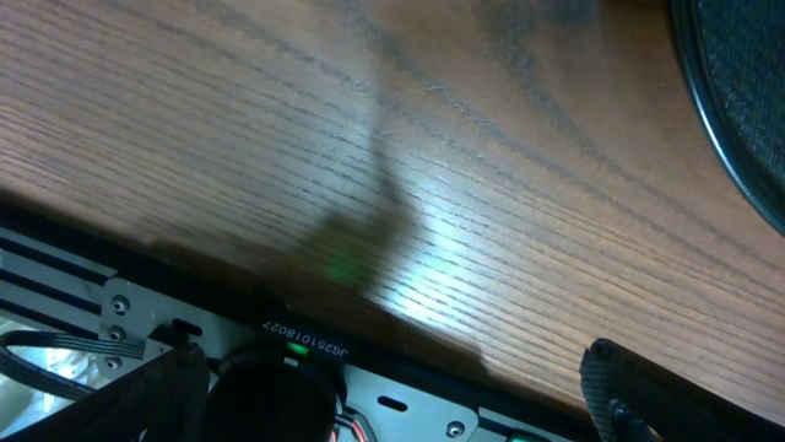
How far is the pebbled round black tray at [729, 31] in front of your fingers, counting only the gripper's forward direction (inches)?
3.9 inches
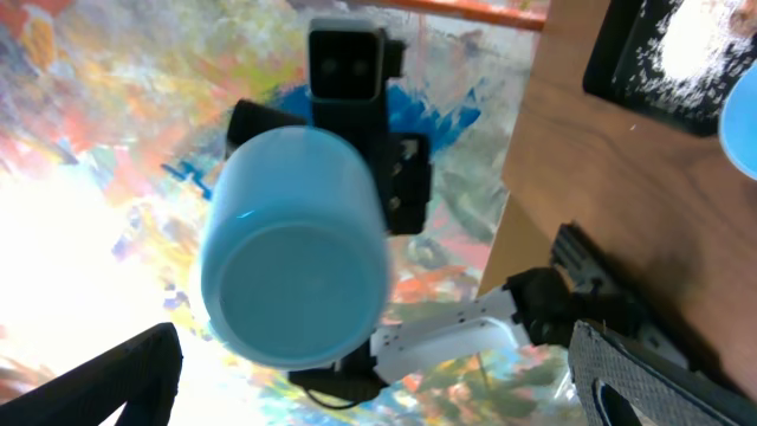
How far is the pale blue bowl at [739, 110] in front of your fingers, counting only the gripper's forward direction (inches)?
10.1 inches
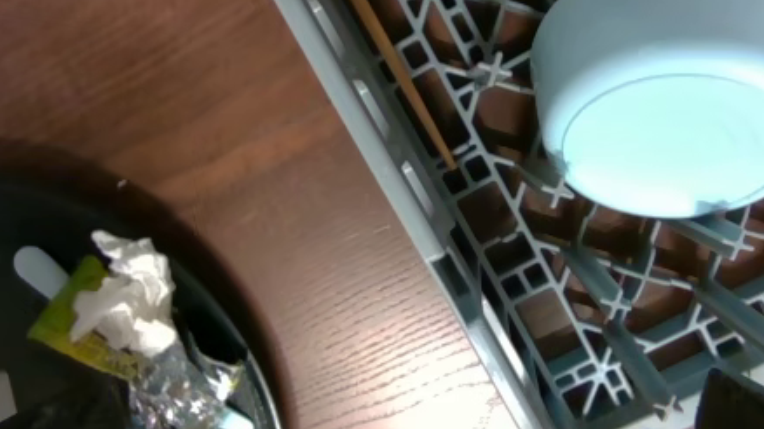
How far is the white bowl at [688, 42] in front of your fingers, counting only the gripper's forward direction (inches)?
4.7 inches
